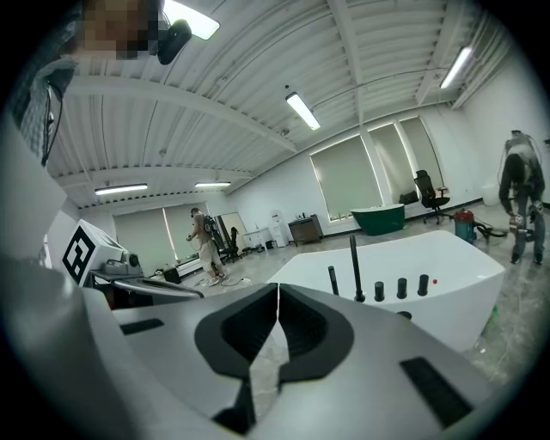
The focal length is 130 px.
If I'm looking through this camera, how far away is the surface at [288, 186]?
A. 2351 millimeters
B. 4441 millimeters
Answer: B. 4441 millimeters
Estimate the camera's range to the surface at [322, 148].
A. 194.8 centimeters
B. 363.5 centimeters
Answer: B. 363.5 centimeters
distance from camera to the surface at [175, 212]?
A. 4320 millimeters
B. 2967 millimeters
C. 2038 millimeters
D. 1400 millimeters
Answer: A. 4320 millimeters
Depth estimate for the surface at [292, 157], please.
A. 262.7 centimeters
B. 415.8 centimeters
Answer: B. 415.8 centimeters
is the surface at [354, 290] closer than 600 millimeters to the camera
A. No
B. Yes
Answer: A. No
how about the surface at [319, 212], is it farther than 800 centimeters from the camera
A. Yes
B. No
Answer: B. No
